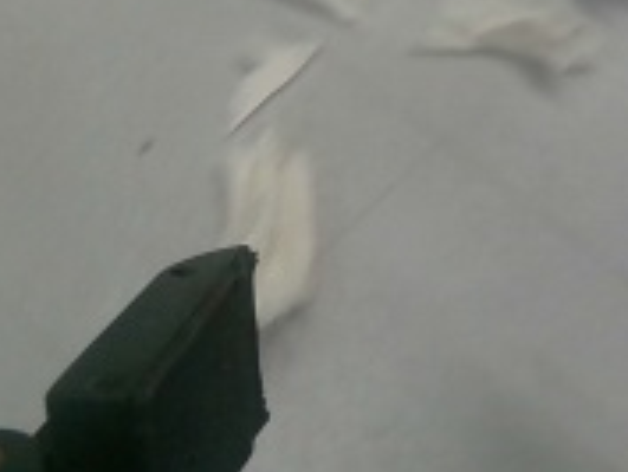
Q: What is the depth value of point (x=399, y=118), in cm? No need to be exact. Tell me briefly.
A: The camera is separated from point (x=399, y=118) by 18 centimetres.
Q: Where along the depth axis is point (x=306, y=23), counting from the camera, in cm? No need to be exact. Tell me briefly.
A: Point (x=306, y=23) appears at a camera distance of 20 centimetres.
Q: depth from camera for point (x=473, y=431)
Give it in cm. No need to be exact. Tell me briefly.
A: Looking through the camera, point (x=473, y=431) is about 15 centimetres away.
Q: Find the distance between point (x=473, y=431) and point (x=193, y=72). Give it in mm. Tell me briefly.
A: The distance from point (x=473, y=431) to point (x=193, y=72) is 110 millimetres.
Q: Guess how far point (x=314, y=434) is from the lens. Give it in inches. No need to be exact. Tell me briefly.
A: The estimated depth of point (x=314, y=434) from the camera is 6 inches.
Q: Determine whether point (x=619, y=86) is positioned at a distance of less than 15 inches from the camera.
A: yes
